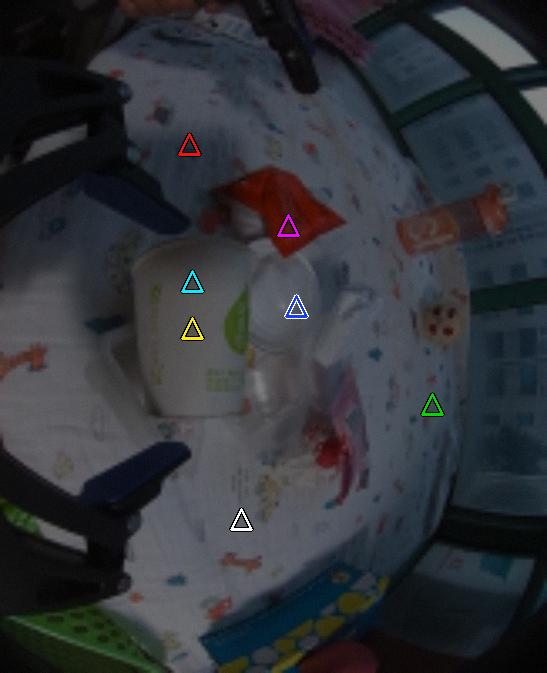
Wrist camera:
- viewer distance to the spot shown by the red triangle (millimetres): 188
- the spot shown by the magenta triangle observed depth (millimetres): 192
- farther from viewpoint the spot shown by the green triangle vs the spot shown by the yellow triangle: spot shown by the green triangle
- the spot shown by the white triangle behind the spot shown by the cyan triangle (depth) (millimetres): 68
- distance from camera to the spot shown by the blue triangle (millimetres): 207
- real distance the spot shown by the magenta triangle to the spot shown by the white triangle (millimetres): 247
